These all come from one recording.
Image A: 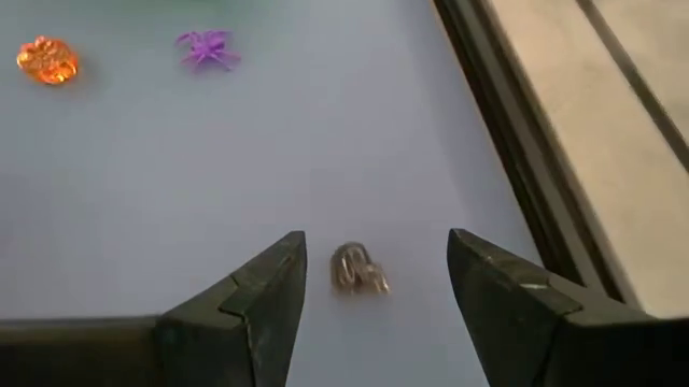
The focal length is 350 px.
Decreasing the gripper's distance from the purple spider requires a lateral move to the left.
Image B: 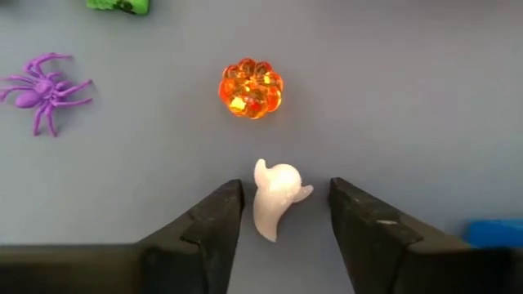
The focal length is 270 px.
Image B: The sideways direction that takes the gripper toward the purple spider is left.
